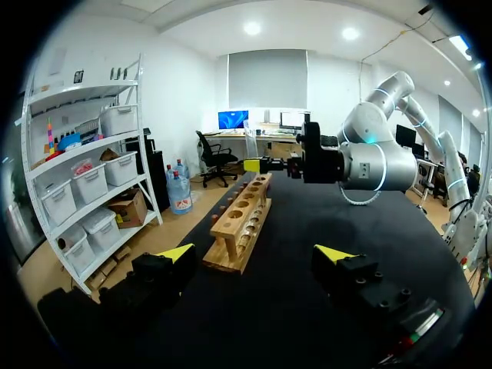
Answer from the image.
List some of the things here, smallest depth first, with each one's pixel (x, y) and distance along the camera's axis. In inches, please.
- wooden test tube rack: [237, 227], 8.2 in
- white plastic storage bin: [119, 171], 38.1 in
- cardboard box: [130, 207], 43.6 in
- blue water bottle: [178, 187], 63.5 in
- black office chair: [217, 159], 88.3 in
- computer monitor: [291, 120], 100.1 in
- computer monitor: [232, 119], 109.4 in

